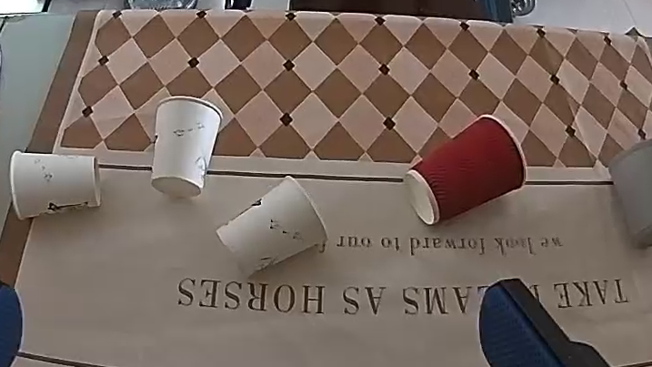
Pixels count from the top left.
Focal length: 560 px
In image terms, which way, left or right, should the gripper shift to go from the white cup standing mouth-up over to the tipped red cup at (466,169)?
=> Right.
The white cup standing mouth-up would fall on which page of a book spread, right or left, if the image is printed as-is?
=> Left.
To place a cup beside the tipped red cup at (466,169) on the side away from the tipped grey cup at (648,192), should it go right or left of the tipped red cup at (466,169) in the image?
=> Left.
